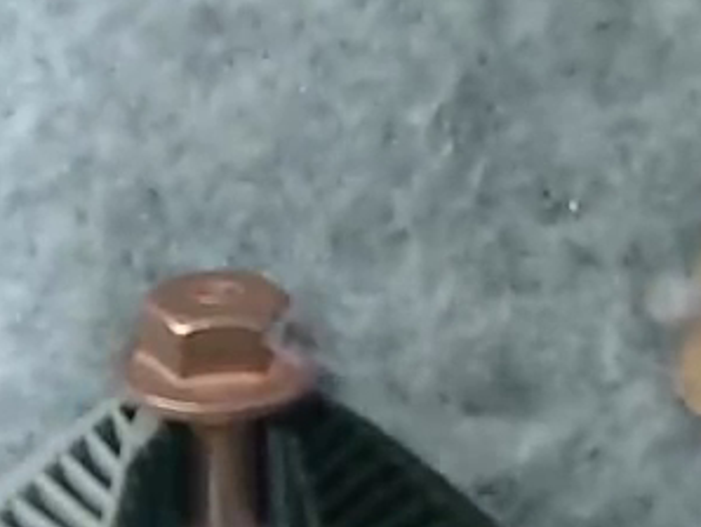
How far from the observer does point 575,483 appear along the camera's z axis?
0.122m

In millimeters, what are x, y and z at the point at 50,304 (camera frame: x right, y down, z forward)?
(-33, 4, 114)

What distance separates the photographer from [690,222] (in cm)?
11.8

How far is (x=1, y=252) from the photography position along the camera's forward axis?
0.369 ft

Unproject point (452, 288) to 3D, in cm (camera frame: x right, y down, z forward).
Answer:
(1.1, 0.3, 11.7)

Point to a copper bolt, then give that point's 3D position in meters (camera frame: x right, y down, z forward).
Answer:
(217,351), at (-0.013, 0.009, 0.106)

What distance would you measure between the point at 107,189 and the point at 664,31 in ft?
0.201

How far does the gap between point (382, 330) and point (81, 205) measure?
35mm

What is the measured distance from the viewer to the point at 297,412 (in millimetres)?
112

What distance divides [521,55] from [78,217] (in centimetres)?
5.0

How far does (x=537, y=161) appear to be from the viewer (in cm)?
11.5

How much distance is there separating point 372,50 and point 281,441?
1.65 inches

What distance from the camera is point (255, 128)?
112 mm

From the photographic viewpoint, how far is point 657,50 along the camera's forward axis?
114 mm

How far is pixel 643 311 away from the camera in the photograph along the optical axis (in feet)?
0.391
